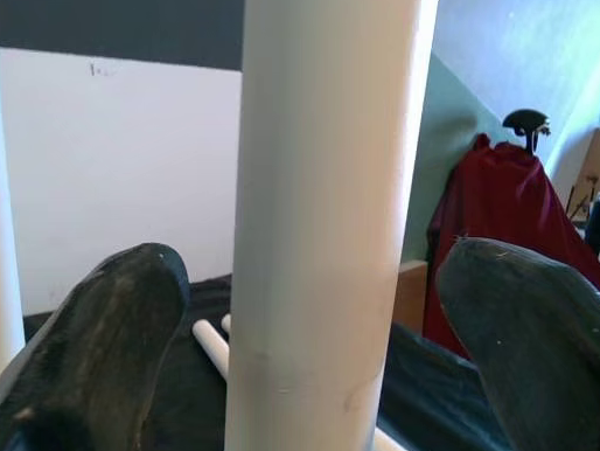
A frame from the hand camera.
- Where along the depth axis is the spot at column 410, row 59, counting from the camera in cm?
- Roughly 8.4 cm.
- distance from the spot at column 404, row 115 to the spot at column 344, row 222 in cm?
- Around 2.2 cm, point to point.
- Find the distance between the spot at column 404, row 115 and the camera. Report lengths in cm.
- The spot at column 404, row 115 sits about 8.7 cm away.
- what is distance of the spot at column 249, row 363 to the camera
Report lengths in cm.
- 9.5 cm or so.
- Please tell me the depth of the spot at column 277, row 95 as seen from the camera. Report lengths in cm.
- 8.2 cm, roughly.
